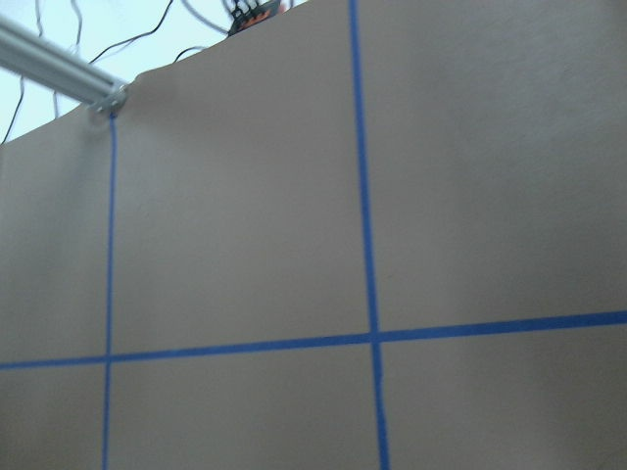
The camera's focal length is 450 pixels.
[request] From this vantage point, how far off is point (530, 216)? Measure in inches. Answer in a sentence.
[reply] Point (530, 216) lies at roughly 15.6 in from the camera.
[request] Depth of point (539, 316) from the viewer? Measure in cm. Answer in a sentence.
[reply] Point (539, 316) lies at roughly 38.2 cm from the camera.
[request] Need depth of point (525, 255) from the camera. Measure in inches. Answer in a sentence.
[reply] The camera sees point (525, 255) at a depth of 15.5 in.
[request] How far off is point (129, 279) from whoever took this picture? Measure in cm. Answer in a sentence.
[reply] Point (129, 279) is at a depth of 62.9 cm.
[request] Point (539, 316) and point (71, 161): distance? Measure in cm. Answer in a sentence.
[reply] The real-world distance between point (539, 316) and point (71, 161) is approximately 71.1 cm.
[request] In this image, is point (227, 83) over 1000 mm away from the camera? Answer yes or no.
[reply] No
